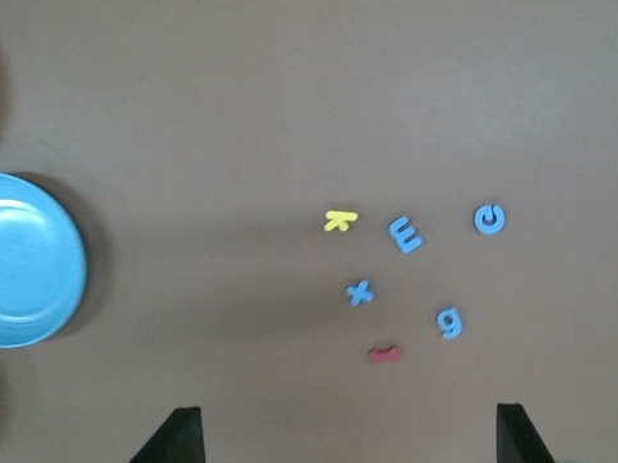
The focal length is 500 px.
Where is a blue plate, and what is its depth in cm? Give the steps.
Pixel: (25, 249)
Opposite edges: (26, 181), (26, 344)
Apparent size = 344 − 181 = 163 px
Actual size ≈ 18.5 cm
Depth = focal length × actual size / apparent size = 500 × 18.5 / 163 = 56.7 cm
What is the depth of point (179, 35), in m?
0.526
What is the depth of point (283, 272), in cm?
56.3
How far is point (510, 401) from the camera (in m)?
0.577
